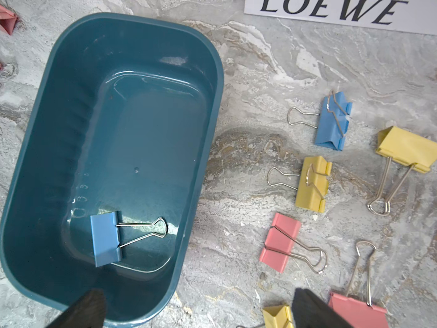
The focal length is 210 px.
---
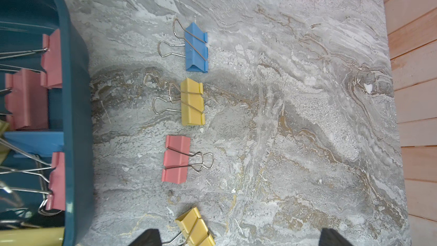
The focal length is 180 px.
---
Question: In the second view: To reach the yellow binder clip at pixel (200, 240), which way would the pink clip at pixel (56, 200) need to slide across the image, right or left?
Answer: right

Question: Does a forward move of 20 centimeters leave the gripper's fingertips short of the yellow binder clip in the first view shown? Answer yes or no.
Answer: no

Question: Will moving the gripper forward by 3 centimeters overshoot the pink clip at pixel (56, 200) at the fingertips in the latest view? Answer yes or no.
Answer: no

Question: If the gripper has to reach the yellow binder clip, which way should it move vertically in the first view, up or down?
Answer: up

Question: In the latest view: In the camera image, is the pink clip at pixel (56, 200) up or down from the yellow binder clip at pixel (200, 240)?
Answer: up

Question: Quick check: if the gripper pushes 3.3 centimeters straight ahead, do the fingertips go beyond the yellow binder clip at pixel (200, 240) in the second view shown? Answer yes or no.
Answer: no

